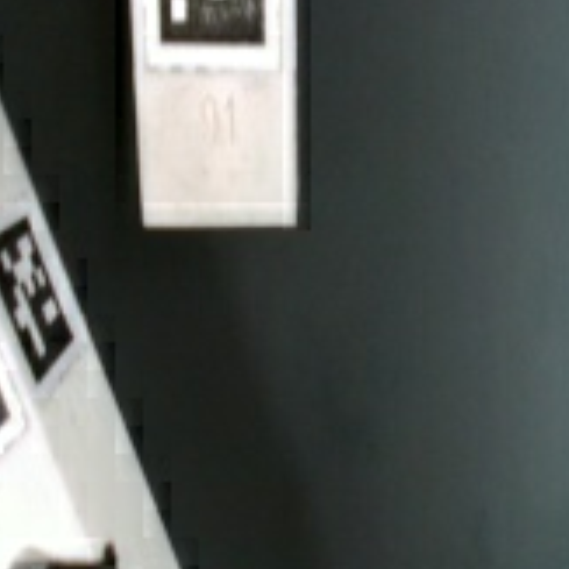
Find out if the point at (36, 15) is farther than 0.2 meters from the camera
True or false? false
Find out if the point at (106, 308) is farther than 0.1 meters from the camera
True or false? true
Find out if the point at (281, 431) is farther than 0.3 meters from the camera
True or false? false
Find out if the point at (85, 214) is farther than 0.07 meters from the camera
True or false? true
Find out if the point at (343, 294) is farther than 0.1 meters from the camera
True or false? true
